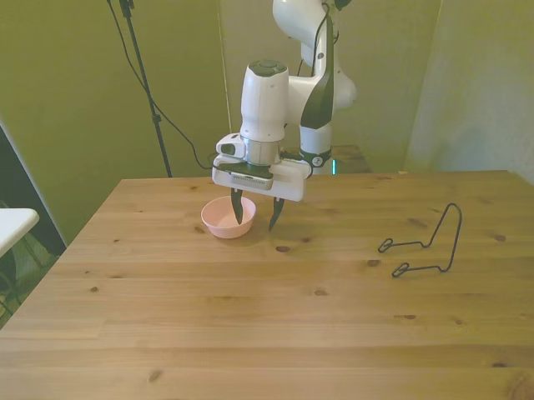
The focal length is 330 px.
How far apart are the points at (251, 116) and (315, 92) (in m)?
0.141
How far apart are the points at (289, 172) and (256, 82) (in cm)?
18.0
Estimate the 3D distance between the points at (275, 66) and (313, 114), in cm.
12.0
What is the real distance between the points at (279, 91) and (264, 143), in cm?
9.6
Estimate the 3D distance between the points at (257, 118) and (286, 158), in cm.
10.6
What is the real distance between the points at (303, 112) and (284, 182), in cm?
14.3
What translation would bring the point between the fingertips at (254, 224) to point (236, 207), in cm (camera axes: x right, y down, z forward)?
-4.0, -4.0, -2.2
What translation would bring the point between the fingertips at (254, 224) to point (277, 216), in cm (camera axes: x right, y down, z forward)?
5.0, -2.1, -4.2
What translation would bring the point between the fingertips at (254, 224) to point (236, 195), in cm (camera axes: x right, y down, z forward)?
-3.8, -6.6, -3.7
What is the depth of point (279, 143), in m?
0.629
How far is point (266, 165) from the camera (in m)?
0.651
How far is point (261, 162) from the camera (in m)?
0.631
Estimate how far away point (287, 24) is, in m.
0.721
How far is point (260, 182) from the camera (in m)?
0.678
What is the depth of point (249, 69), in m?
0.576
